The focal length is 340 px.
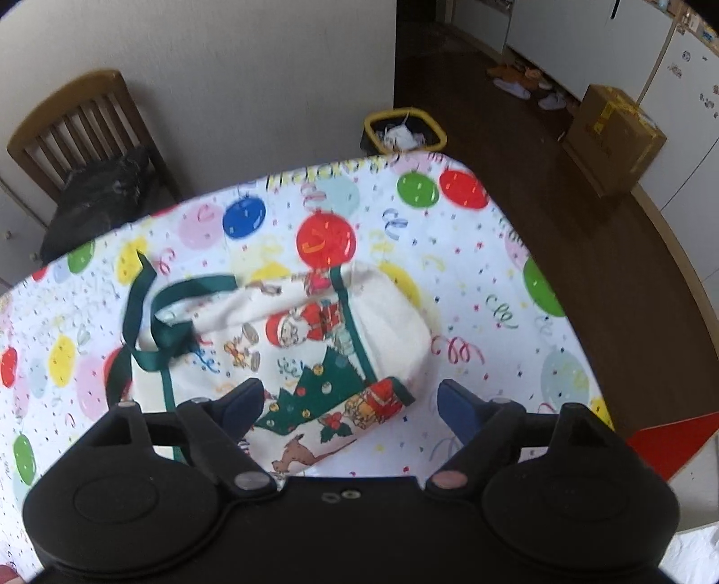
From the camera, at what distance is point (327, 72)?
29.99 inches

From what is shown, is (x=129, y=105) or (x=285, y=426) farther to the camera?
(x=129, y=105)

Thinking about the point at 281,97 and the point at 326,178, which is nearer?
the point at 326,178

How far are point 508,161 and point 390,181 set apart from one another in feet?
4.080

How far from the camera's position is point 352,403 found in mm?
159

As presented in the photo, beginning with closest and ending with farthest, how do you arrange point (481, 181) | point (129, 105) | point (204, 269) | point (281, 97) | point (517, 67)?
point (204, 269) < point (129, 105) < point (281, 97) < point (481, 181) < point (517, 67)

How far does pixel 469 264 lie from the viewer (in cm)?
22.3

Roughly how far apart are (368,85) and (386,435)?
98.7 cm

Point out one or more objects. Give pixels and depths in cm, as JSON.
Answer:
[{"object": "bin", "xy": [403, 130], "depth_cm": 93.5}]

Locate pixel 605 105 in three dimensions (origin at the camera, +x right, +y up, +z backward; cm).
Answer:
(100.3, 80.0, -85.7)

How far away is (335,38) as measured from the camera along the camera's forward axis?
26.33 inches

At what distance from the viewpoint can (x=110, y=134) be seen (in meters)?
0.599

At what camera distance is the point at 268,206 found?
247 mm

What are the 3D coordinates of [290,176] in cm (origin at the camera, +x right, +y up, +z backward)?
(-5.2, 10.7, -25.9)

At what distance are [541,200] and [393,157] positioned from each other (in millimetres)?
1145

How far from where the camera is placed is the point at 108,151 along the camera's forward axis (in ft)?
2.110

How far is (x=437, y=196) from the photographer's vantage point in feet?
0.811

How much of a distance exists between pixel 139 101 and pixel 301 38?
44.5 cm
